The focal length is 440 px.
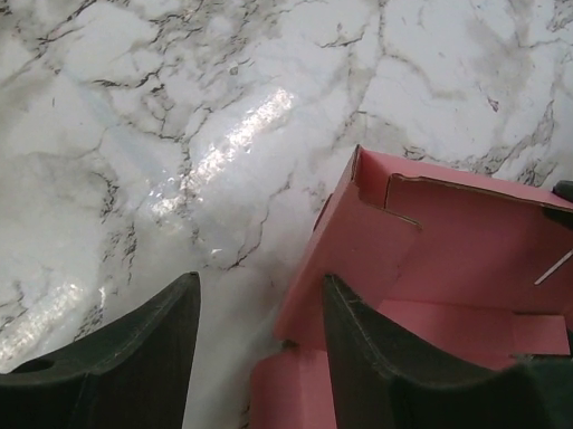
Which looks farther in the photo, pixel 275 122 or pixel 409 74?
pixel 409 74

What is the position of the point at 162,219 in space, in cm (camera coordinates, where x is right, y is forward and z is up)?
(-5.2, 18.4, -0.2)

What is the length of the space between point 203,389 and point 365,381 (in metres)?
0.118

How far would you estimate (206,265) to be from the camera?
0.608ft

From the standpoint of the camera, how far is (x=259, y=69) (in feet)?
0.701

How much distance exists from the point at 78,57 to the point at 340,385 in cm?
17.0

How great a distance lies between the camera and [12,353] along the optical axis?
0.511ft

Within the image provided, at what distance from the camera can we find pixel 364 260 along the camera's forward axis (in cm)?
14.4

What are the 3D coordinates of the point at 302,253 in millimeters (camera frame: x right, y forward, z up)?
(7, 201, -18)

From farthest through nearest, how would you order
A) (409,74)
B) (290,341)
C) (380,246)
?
(409,74) → (290,341) → (380,246)

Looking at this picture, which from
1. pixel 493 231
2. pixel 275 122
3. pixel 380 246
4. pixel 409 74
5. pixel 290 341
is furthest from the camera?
pixel 409 74

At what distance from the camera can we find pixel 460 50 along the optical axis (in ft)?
0.851

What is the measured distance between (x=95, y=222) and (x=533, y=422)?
17.2 cm

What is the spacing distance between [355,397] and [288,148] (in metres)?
0.142

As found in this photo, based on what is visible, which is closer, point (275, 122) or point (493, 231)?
point (493, 231)

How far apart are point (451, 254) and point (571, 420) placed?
0.489ft

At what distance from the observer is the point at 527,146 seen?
261 mm

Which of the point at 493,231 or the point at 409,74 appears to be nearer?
the point at 493,231

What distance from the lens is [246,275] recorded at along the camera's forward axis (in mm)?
190

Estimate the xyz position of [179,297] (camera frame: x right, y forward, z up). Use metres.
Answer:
(-0.029, 0.117, -0.022)

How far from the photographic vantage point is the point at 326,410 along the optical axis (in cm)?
16.8

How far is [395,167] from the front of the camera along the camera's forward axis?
5.19 inches
